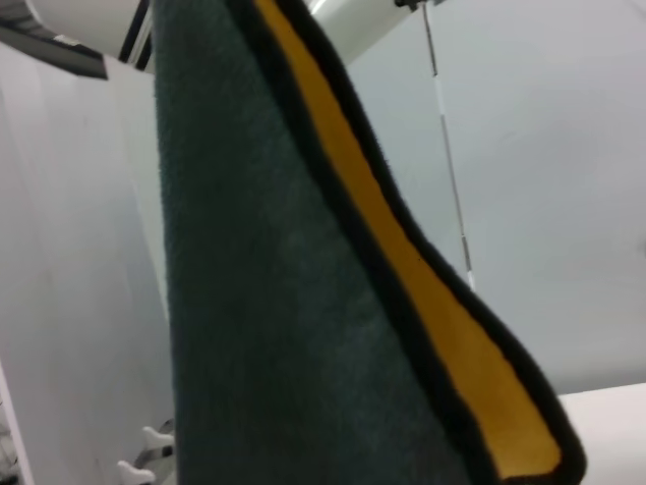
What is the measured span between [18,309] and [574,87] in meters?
2.30

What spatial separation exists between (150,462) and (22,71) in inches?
71.84

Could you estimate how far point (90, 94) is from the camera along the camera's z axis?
3.13 m

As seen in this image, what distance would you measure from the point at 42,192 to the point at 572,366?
2.52 metres

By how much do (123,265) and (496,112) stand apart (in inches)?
102.23

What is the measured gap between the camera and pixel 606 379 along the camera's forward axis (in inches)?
29.78

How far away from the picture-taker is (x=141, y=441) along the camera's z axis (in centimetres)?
278.1

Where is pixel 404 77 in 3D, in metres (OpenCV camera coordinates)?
(0.099, -0.199, 0.748)

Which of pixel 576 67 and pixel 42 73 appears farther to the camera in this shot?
pixel 42 73

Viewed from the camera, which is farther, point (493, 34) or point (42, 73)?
point (42, 73)

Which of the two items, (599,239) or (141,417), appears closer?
(599,239)

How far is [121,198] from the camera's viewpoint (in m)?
3.15

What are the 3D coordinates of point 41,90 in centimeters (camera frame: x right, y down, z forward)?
(-129.6, -70.1, 287.9)

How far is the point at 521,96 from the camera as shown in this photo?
2.394 feet

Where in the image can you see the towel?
[272,334]

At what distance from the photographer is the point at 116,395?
2.73m

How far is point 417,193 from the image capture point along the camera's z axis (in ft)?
2.52

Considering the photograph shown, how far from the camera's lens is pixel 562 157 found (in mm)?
733
